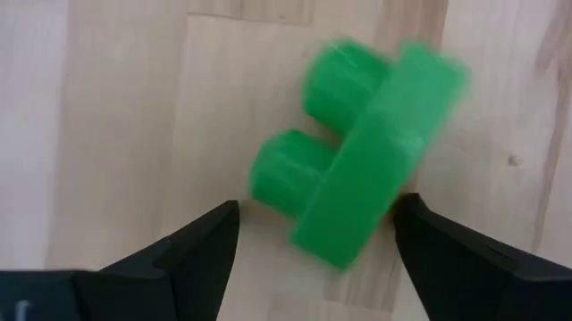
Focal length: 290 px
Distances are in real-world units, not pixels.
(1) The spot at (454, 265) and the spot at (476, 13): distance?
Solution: Roughly 7.2 cm.
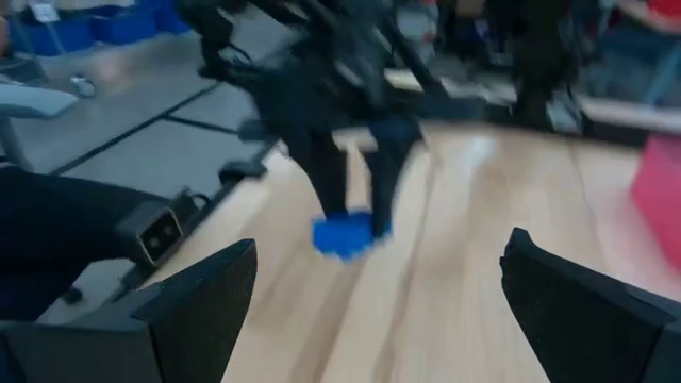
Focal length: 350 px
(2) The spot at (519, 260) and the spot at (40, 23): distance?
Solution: Roughly 325.4 cm.
